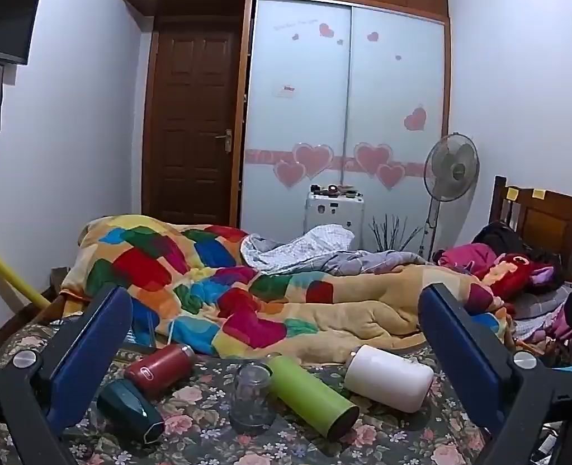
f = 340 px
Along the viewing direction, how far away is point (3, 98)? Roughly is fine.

103 cm.

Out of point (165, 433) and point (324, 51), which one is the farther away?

Point (324, 51).

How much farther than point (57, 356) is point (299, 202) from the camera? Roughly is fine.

231 cm.

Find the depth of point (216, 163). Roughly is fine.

283 cm.

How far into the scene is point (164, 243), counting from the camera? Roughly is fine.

107 cm.

